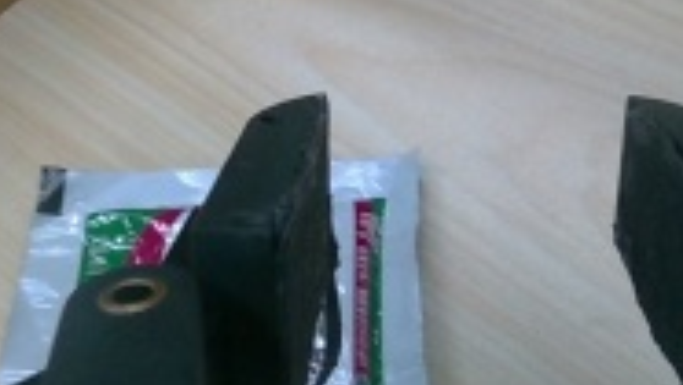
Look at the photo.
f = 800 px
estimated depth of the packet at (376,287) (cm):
16.2
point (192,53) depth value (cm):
21.0
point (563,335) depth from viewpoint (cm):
15.7
